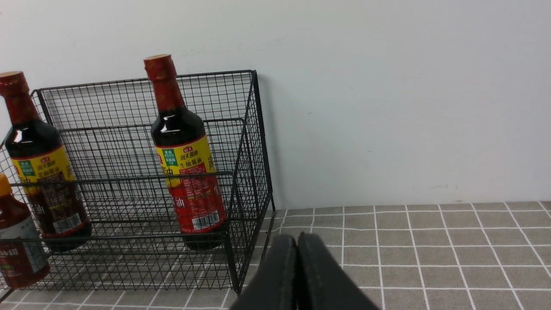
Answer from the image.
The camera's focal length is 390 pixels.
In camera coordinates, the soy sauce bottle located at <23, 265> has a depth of 19.5 in.
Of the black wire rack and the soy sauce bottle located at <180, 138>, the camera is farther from the black wire rack.
